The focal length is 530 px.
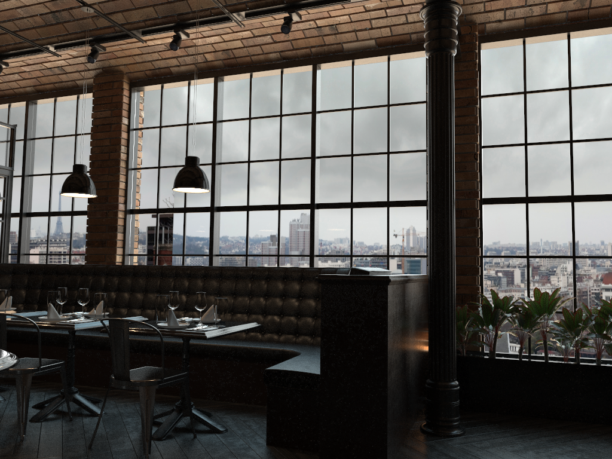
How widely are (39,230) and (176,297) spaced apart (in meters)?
4.00

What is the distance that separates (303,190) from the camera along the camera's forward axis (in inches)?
229

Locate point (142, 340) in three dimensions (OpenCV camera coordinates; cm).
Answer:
(-156, 106, 504)

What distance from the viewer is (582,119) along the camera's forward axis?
194 inches

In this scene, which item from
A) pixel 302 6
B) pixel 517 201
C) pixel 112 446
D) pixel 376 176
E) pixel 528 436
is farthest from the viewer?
pixel 376 176

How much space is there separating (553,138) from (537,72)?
67cm

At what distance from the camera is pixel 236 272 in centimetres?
541

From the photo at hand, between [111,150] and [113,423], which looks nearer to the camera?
[113,423]

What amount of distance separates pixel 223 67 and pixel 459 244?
338 cm

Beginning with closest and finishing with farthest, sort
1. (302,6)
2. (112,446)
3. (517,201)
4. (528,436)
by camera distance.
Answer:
(112,446), (528,436), (302,6), (517,201)

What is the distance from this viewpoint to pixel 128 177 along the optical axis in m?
6.56

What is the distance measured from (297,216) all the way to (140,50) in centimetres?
268

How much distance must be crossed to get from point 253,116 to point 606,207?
3.74 m

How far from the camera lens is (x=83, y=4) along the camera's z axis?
4.59 meters

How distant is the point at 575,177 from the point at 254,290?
127 inches

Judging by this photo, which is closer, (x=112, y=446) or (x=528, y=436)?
(x=112, y=446)

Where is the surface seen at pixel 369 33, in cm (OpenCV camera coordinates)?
(65, -201, 543)

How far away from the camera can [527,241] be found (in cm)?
499

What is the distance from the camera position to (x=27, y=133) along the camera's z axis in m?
7.21

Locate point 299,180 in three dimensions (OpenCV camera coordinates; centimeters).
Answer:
(-7, -54, 585)

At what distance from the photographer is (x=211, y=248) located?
19.9 ft

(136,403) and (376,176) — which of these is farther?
(376,176)

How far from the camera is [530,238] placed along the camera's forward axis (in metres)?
4.99
